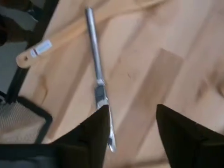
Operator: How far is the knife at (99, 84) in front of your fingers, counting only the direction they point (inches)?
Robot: 5.1in.
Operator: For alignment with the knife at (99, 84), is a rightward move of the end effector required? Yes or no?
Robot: No.
